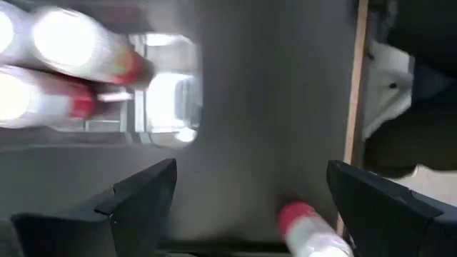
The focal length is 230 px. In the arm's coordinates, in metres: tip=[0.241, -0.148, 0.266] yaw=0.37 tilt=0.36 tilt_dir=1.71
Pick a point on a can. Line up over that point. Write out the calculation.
Can: pixel (45, 98)
Spot straight below the gripper: (223, 142)
Error right in the image ≈ -0.200 m
Error up in the image ≈ 0.054 m
Image right, in the arm's axes = (cos(yaw), sin(yaw)) = (cos(0.37), sin(0.37)) = (0.932, 0.362)
Image up, in the arm's axes = (-sin(yaw), cos(yaw)) = (-0.362, 0.932)
Move = error right × image right + error up × image up = -0.200 × (0.932, 0.362) + 0.054 × (-0.362, 0.932) = (-0.206, -0.022) m
Goal = tip + move = (0.241, -0.148) + (-0.206, -0.022) = (0.035, -0.170) m
Length of the move = √((-0.206)² + (-0.022)²) = 0.207 m
Lined up before moving (within 0.02 m)? 0.207 ≥ 0.02, so no
